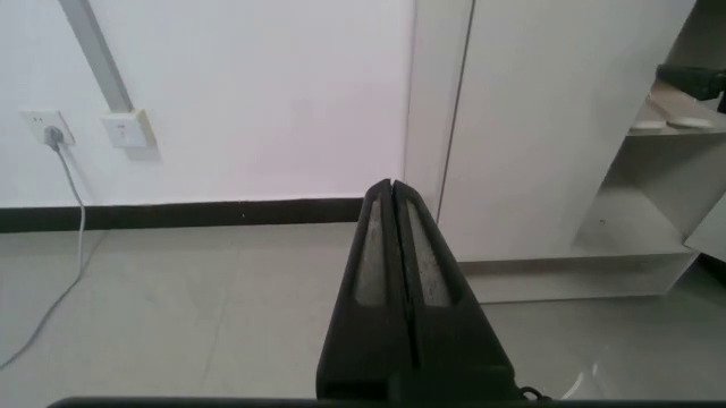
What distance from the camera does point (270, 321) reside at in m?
0.751

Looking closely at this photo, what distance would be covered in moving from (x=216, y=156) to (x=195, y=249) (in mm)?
232

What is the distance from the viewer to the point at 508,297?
0.787 meters

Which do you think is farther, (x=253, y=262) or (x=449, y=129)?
(x=253, y=262)

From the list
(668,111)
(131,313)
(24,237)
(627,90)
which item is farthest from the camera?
(24,237)

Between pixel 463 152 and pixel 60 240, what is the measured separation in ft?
3.196

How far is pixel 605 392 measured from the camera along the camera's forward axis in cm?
63.4

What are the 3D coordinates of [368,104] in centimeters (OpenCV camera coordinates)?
(1.5, -22.3, 77.6)

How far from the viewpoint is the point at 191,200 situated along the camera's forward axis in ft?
2.931

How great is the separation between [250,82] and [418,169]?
377 mm

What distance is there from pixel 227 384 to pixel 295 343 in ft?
0.450

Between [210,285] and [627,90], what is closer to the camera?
[627,90]

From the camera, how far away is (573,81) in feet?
1.562

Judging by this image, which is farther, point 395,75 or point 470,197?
point 395,75

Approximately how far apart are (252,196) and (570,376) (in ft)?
2.532

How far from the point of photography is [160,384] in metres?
0.655

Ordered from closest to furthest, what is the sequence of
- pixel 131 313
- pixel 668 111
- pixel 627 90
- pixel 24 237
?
1. pixel 627 90
2. pixel 668 111
3. pixel 131 313
4. pixel 24 237

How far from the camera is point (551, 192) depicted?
59.5 cm

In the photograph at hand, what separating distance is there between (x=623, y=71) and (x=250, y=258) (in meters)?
0.777

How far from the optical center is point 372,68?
28.78 inches

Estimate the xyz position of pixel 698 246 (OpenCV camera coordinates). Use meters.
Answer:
(0.634, 0.068, 0.679)

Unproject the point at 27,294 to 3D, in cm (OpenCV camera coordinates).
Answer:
(-72.4, 18.2, 79.1)

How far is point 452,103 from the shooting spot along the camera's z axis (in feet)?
1.569
